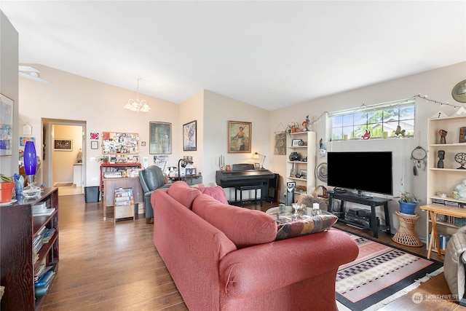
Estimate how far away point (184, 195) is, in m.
2.152
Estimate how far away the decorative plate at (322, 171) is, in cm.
457.4
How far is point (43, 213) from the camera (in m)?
2.051
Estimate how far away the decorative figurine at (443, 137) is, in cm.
288.2
